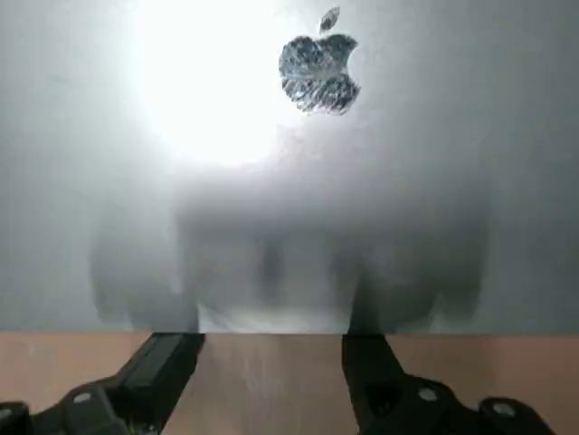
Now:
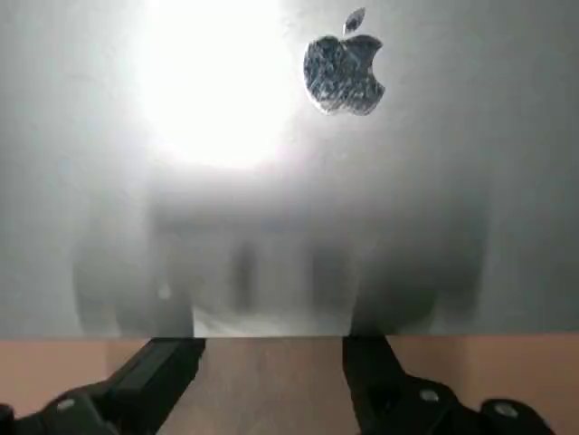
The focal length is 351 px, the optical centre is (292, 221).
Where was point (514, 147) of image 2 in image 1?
out of view
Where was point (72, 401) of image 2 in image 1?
on the gripper
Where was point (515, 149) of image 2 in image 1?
out of view
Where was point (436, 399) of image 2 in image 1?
on the gripper
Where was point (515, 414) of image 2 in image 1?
on the gripper
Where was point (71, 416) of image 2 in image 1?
on the gripper
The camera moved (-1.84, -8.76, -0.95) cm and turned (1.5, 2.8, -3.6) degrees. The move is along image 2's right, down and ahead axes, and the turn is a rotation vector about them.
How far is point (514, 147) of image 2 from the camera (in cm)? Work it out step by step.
In image 1: out of view, so can't triangulate
Estimated depth ≈ 10.6 cm
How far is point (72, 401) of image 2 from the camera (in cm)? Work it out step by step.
In image 1: it moves with the camera, so can't triangulate
Estimated depth ≈ 8.5 cm
